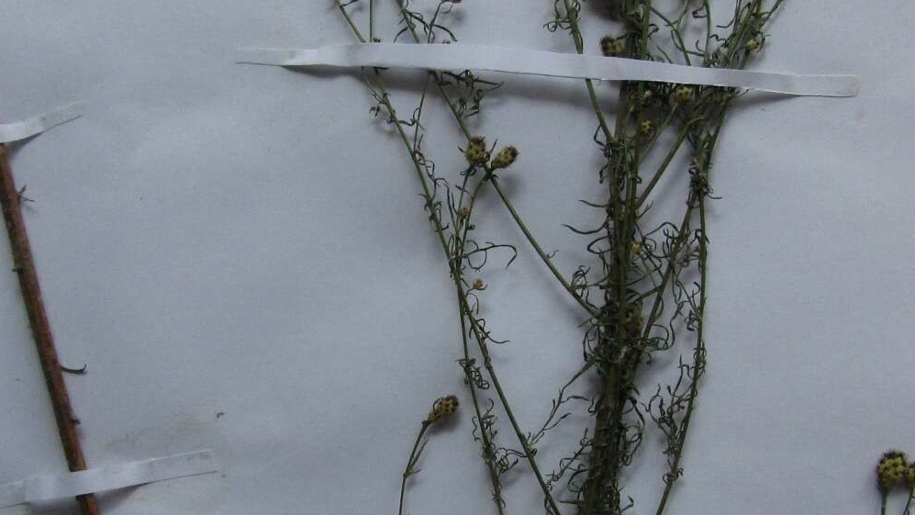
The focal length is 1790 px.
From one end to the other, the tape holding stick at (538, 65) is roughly 5.5 inches.
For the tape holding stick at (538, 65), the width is 0.2 inches.
